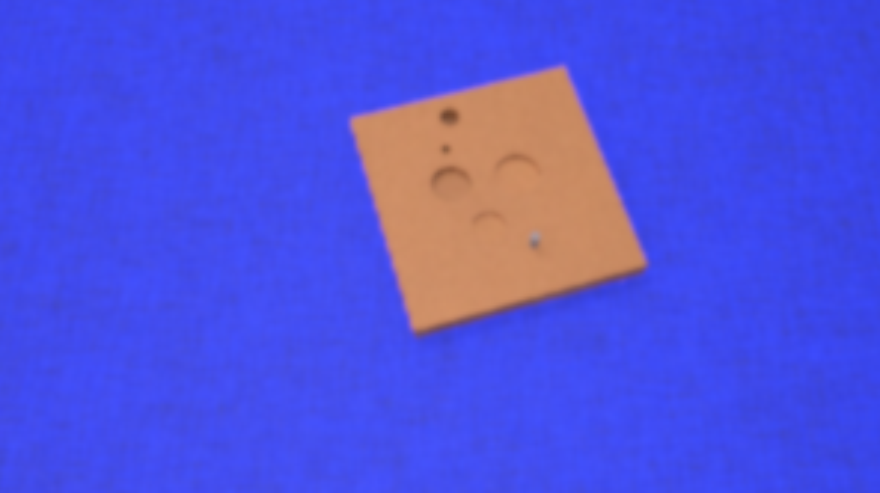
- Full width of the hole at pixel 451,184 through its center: 2.0 centimeters
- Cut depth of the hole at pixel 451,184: 0.5 centimeters
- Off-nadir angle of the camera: 25 degrees
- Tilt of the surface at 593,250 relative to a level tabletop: 0 degrees
